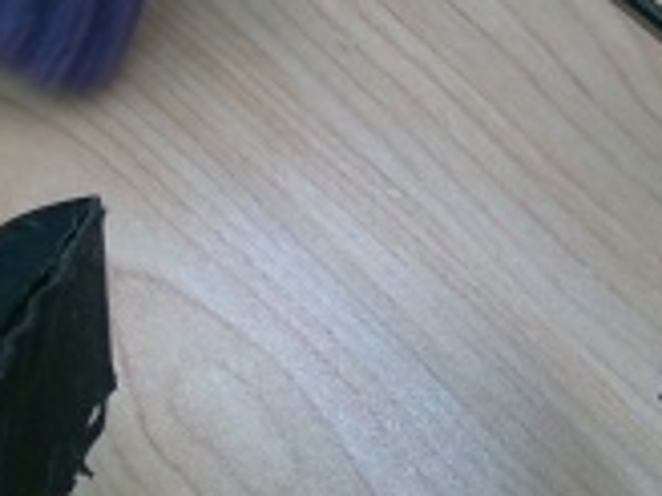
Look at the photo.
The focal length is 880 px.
Please compute the straight-line distance between the surface at x=381, y=175 and the surface at x=401, y=344. Use cm.
=> 3.0 centimetres.
Is the surface at x=401, y=344 nearer the camera than the surface at x=207, y=14, or is it the reverse?
=> The surface at x=401, y=344.
How far is the surface at x=651, y=227 from me, looking through this camera (cm)?
=> 14.7 centimetres.
